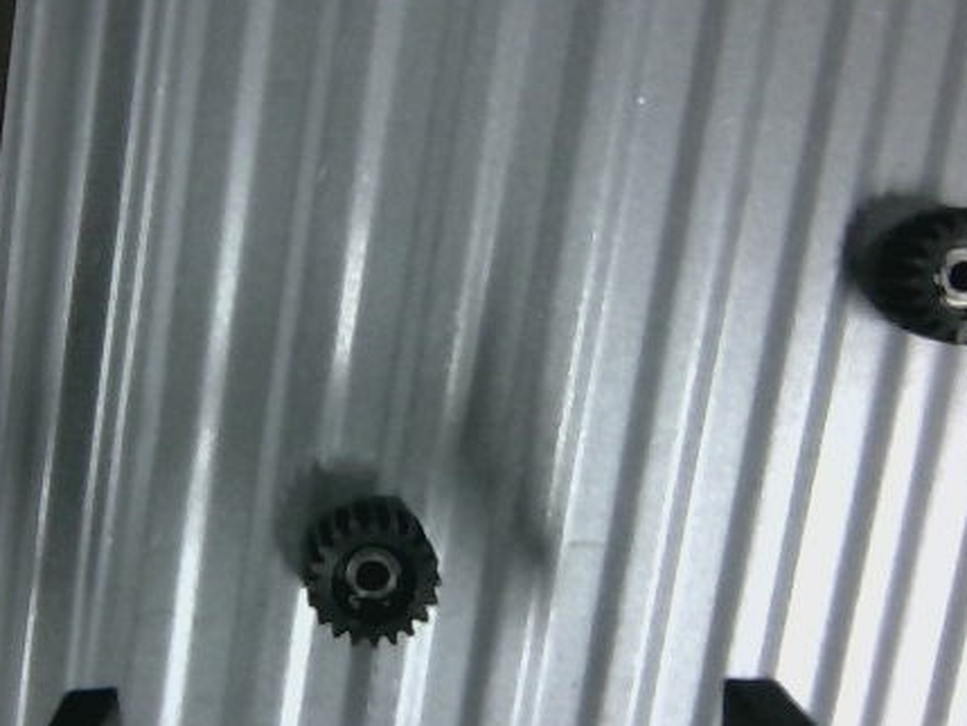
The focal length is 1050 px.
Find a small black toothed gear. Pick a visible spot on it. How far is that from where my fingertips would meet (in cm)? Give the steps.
Where the fingertips would meet: pixel (415, 713), depth: about 16.0 cm
Small black toothed gear: pixel (370, 562), depth: about 16.8 cm
Ahead = object depth - fingertip depth = 16.8 - 16.0 = 0.8 cm
Right of the fingertips: about -0.7 cm
Down from the fingertips: about -2.1 cm
Total distance = sqrt(ahead^2 + right^2 + down^2) = sqrt(0.8^2 + (-0.7)^2 + (-2.1)^2) = 2.4 cm
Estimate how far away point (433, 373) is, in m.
0.174
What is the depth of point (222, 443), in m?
0.173
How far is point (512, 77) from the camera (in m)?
0.169
